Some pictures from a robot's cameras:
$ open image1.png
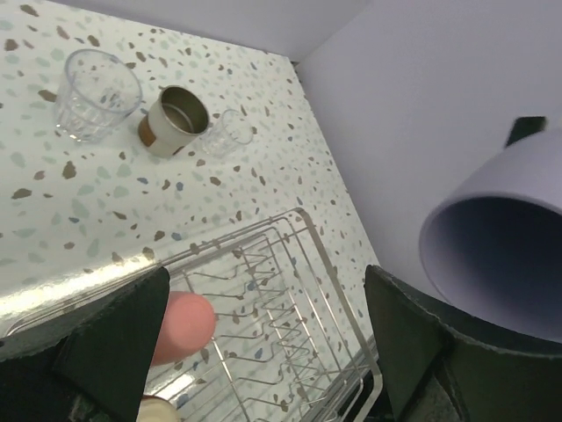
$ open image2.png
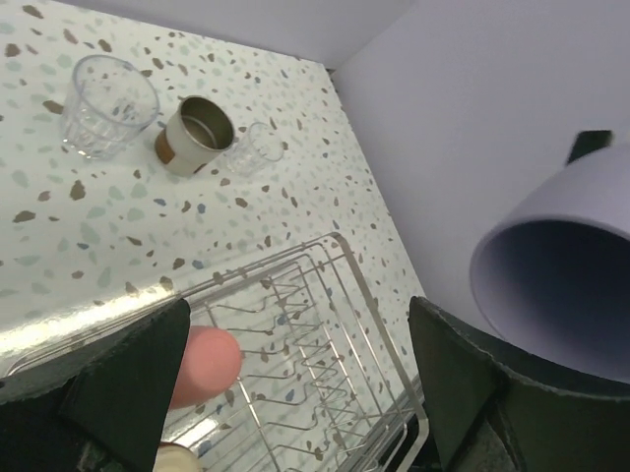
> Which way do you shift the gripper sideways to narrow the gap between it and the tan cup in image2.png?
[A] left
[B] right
A
